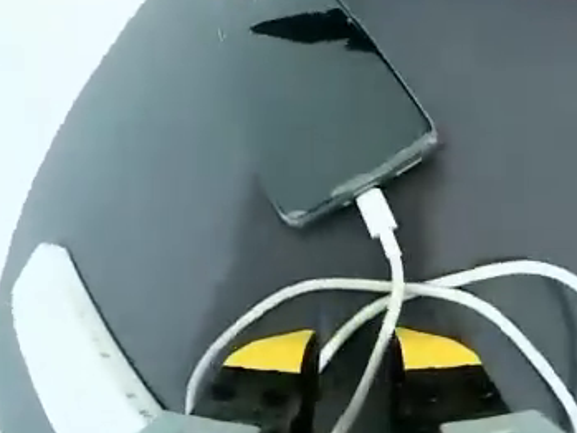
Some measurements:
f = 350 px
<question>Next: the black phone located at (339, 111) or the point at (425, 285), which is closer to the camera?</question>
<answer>point at (425, 285)</answer>
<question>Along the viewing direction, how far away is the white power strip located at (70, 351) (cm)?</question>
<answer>18.4</answer>
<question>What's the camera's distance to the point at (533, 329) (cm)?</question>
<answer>9.8</answer>
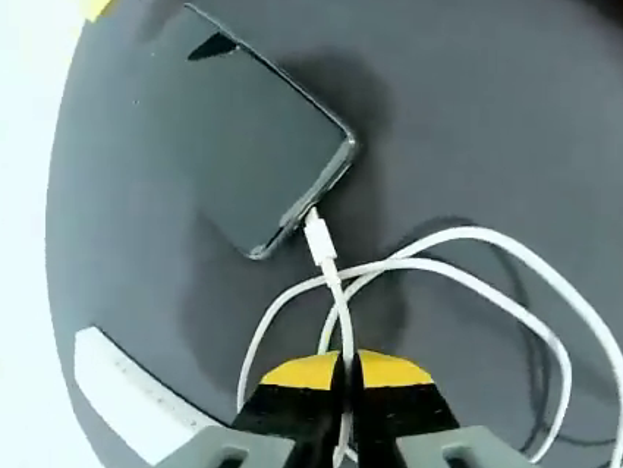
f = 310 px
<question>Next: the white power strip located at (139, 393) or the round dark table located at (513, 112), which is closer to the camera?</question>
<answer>round dark table</answer>
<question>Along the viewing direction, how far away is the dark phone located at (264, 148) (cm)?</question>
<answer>14.9</answer>
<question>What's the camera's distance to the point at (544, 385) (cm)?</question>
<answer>10.2</answer>
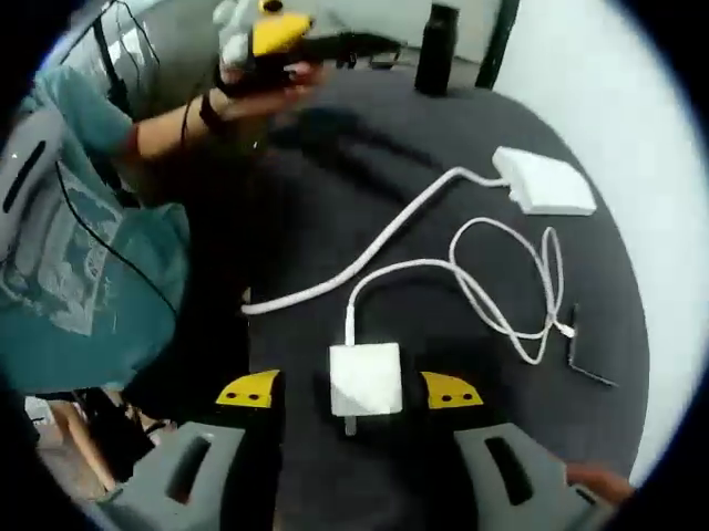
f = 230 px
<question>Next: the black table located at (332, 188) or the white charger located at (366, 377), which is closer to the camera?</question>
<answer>white charger</answer>
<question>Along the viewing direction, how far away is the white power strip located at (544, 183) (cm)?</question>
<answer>21.8</answer>
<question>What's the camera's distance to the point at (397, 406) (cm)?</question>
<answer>11.8</answer>
